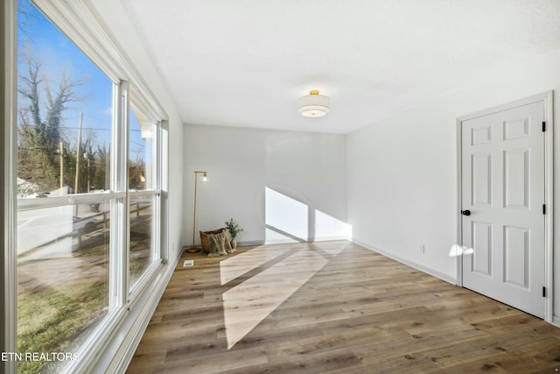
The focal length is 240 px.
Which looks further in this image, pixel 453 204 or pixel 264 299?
pixel 453 204

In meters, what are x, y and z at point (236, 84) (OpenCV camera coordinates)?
(-0.53, -1.25, 2.91)

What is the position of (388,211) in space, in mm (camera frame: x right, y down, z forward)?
(1943, 441, 4266)

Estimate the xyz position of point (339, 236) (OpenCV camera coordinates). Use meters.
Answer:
(1.37, 1.14, 5.50)

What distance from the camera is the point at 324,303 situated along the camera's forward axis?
2.55m

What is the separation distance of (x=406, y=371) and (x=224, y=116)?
4.05m

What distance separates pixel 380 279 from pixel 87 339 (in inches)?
122

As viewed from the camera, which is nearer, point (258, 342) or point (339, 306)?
point (258, 342)

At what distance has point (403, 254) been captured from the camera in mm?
3891

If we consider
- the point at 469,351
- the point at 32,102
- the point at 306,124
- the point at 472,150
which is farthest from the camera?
the point at 306,124

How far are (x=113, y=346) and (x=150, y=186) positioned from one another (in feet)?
5.66

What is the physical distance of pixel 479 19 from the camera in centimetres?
179

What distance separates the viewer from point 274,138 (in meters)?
5.13

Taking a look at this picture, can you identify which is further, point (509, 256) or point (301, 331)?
point (509, 256)

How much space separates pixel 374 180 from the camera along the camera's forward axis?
4.64 metres

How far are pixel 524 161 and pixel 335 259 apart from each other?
2711mm

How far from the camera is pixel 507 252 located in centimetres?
253

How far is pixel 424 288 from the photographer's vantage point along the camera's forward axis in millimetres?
2928

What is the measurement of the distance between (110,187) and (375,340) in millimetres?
2408

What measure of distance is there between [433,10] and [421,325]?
101 inches

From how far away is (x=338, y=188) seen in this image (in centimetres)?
550

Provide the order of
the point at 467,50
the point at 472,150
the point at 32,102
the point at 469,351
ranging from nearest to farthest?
the point at 32,102 → the point at 469,351 → the point at 467,50 → the point at 472,150

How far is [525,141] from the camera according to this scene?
2363mm
